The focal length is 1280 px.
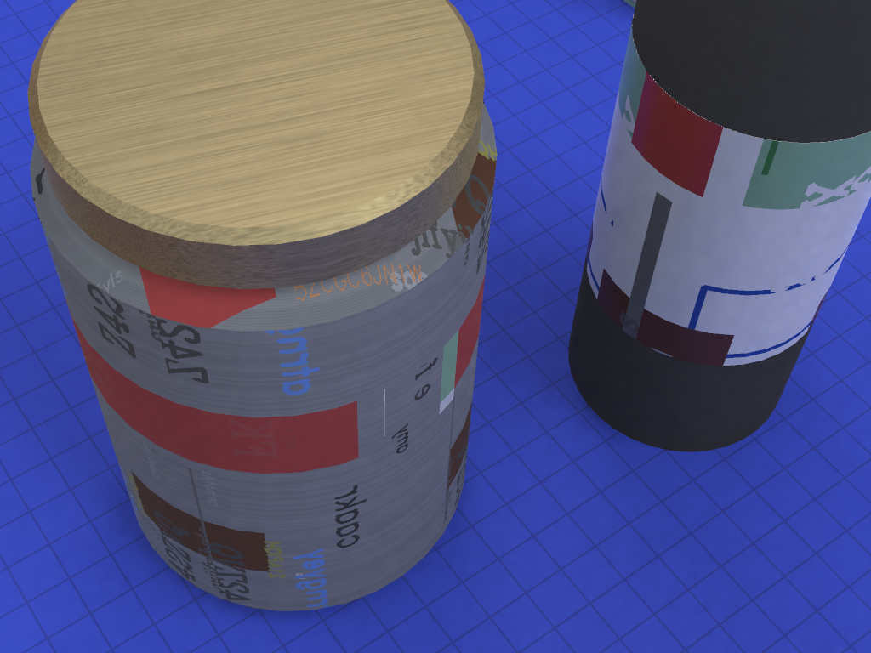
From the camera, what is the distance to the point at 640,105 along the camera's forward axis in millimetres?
265

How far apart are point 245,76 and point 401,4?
1.31 inches

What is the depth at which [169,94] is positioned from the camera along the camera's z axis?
0.714 feet

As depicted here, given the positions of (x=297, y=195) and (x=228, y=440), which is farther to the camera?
(x=228, y=440)

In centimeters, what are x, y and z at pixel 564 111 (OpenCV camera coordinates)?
(4.2, -7.0, 41.5)

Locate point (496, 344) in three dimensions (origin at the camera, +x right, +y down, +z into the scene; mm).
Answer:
(17, 5, 358)

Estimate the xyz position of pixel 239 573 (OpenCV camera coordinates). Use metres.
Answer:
(-0.044, 0.056, 0.288)

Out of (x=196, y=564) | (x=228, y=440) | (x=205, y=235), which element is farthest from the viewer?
(x=196, y=564)

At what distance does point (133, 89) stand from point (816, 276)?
15.7 centimetres

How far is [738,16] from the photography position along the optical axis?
230 millimetres

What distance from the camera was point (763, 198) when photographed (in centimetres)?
26.0

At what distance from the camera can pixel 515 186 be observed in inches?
15.54

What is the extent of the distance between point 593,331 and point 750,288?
5.4 cm

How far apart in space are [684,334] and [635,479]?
0.05 meters

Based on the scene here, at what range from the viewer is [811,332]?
364mm

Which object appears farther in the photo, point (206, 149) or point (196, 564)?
point (196, 564)

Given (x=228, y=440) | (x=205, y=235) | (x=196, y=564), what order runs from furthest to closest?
(x=196, y=564), (x=228, y=440), (x=205, y=235)

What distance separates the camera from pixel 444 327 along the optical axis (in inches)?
9.45

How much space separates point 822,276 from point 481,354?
0.333 feet

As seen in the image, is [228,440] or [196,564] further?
[196,564]

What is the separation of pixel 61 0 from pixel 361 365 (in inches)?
10.60

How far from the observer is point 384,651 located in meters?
0.30

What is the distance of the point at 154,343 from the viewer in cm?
22.2
